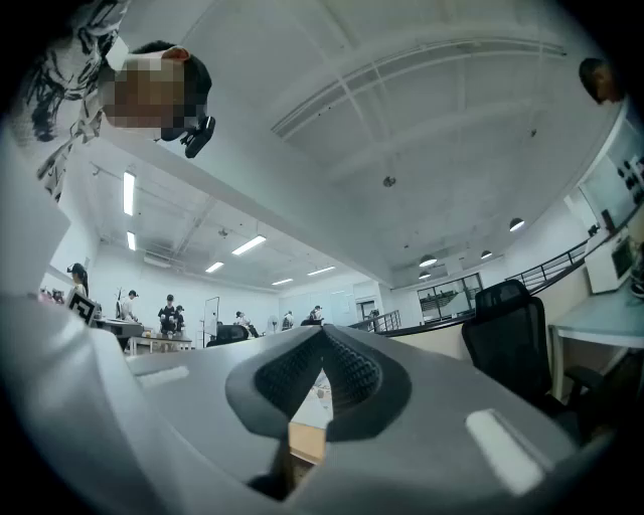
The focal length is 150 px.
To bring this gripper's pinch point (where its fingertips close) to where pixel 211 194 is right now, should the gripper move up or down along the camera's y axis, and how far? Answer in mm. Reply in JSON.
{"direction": "up", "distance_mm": 531}

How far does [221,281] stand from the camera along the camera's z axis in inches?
215.53

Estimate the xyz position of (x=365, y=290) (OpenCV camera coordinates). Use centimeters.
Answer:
(170.8, 146.8, 565.8)

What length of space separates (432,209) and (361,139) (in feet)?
9.73

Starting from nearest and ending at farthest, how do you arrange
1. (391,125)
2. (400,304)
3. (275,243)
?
(391,125)
(275,243)
(400,304)

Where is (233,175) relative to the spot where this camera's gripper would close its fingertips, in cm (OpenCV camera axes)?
(-71.9, -69.0, 97.7)

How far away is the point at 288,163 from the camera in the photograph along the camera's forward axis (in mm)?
1831

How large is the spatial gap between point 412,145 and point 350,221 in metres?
1.92

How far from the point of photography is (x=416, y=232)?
4604mm

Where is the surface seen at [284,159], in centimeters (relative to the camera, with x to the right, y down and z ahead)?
(-48.4, -120.8, 177.3)

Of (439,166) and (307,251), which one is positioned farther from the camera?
(307,251)

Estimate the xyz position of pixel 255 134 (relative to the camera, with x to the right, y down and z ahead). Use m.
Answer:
(-0.760, -1.353, 1.404)

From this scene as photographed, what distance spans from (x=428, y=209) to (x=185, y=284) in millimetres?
8260

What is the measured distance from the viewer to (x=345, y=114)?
5.561 ft

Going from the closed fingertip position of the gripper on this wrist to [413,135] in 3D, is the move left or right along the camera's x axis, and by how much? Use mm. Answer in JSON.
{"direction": "right", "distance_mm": 1530}

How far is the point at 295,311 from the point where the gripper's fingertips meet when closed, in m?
7.01

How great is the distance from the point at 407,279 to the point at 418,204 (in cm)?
391.3

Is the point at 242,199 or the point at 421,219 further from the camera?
the point at 421,219

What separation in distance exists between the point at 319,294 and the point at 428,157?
5.82m

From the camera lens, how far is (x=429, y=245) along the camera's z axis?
209.29 inches

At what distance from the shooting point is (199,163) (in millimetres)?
830

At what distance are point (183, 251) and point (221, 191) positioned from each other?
5.10m

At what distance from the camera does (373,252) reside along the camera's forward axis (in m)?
4.46

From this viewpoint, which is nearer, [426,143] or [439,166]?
[426,143]

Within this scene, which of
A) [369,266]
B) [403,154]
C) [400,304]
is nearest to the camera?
[403,154]

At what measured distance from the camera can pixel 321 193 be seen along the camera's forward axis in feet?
7.89

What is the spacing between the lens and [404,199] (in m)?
3.30
